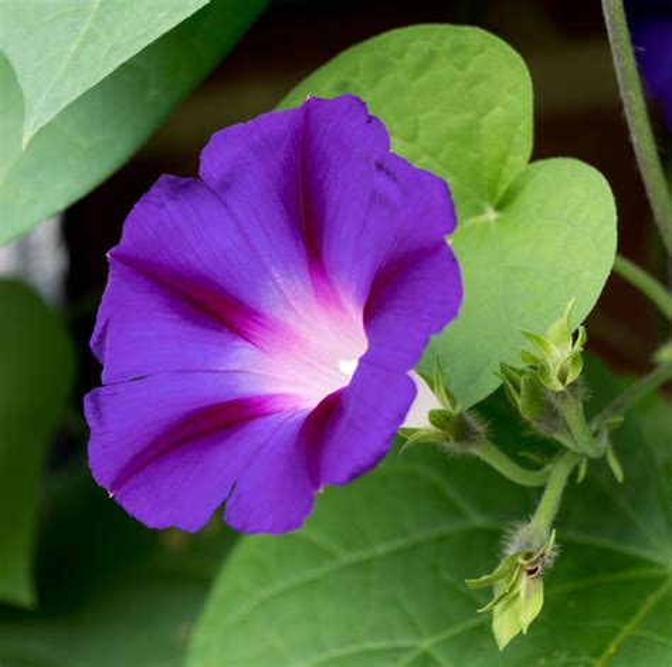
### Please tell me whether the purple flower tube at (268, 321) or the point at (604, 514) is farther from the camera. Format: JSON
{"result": "point at (604, 514)"}

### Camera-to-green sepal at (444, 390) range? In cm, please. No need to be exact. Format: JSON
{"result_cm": 26}

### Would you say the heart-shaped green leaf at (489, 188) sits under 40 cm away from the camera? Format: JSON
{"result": true}

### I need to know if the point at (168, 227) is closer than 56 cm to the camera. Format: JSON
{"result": true}

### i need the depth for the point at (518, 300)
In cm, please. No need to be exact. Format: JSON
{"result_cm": 27}

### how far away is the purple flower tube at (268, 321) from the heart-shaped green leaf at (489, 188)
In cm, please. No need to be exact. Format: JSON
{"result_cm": 4}

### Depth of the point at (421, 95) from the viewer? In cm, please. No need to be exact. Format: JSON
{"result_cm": 29}

